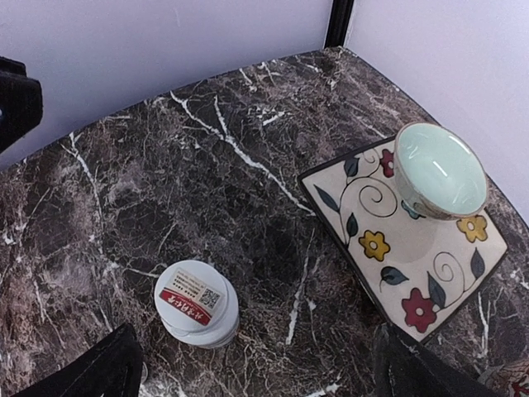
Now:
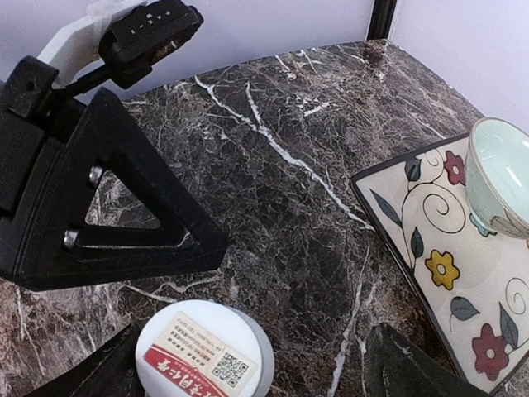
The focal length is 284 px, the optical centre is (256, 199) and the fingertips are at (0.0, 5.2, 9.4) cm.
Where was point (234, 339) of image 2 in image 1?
[211, 281]
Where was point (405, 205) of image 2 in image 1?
[343, 196]
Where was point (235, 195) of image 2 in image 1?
[208, 194]
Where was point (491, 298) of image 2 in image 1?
[419, 268]
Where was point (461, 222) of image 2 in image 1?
[393, 207]
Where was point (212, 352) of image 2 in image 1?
[199, 289]
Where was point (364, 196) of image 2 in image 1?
[309, 190]
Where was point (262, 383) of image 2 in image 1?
[228, 310]
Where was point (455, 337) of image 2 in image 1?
[385, 298]
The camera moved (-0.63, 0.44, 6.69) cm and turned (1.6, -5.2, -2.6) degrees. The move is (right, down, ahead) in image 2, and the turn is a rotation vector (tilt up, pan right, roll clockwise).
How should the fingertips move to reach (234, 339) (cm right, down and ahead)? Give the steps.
Same point in image 1: (211, 281)
Lens distortion: too large to triangulate
Depth ≈ 7.8 cm
Right of the camera ≈ -0.7 cm
Down from the camera ≈ 4.2 cm
From the fingertips = (right, down, depth) - fingertips = (-0.7, 4.2, 7.8) - (0.0, 5.2, 9.4) = (-0.7, -1.0, -1.6) cm
Would the fingertips close on that exact spot? maybe
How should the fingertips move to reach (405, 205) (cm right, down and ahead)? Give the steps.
Same point in image 1: (343, 196)
Lens distortion: too large to triangulate
Depth ≈ 21.4 cm
Right of the camera ≈ 12.4 cm
Down from the camera ≈ 0.5 cm
From the fingertips = (right, down, depth) - fingertips = (12.4, 0.5, 21.4) - (0.0, 5.2, 9.4) = (12.4, -4.7, 12.0) cm
Would the fingertips close on that exact spot? no
